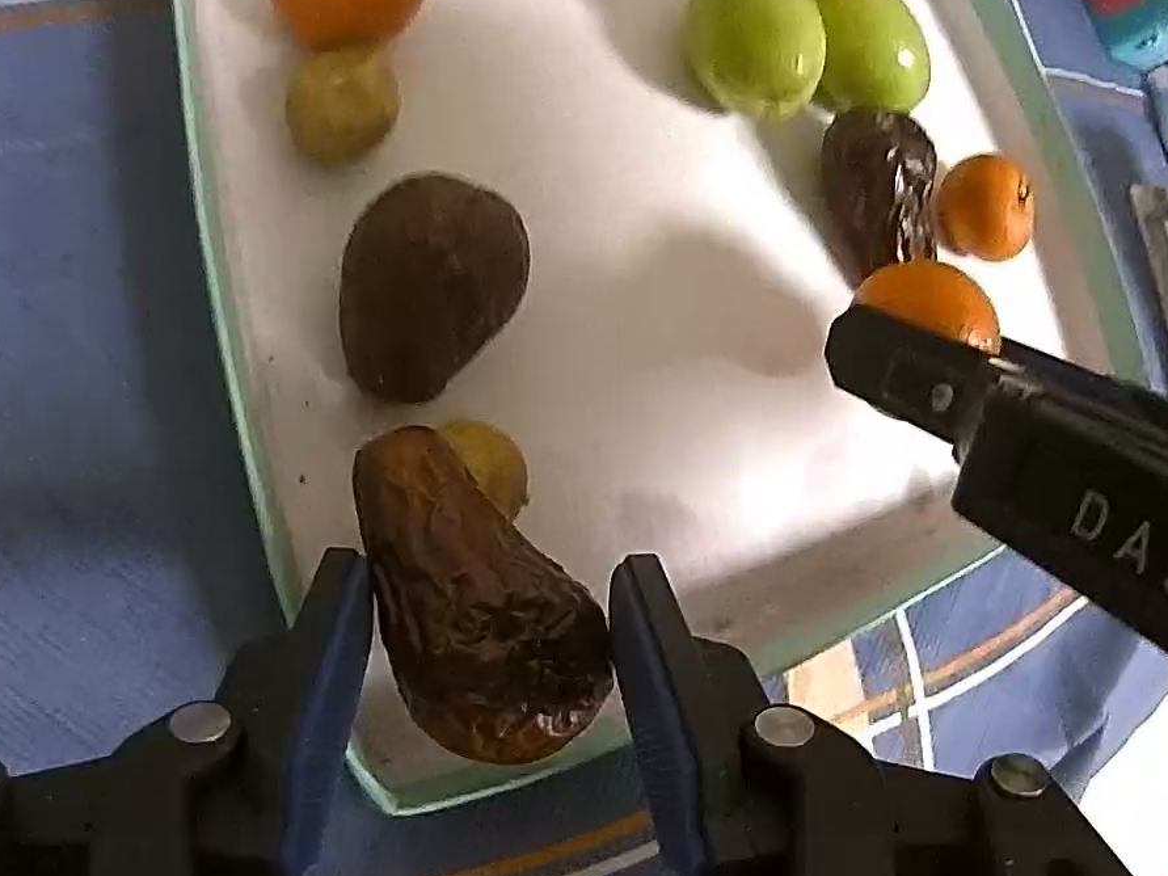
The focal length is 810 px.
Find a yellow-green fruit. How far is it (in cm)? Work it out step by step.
Pixel: (479, 439)
Edge pixels: (462, 418), (525, 504)
Span in the image = √((525 - 462)² + (504 - 418)²) = 107 px
Actual span ≈ 1.9 cm
Distance from the camera = focal length × actual span / span in the image = 810 × 1.9 / 107 = 14.4 cm
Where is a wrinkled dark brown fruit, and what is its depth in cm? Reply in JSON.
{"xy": [501, 652], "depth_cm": 9.9}
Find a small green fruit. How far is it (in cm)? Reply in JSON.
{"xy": [755, 30], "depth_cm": 17.8}
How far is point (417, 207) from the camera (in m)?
0.141
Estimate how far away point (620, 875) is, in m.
0.143
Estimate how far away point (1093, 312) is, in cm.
23.2
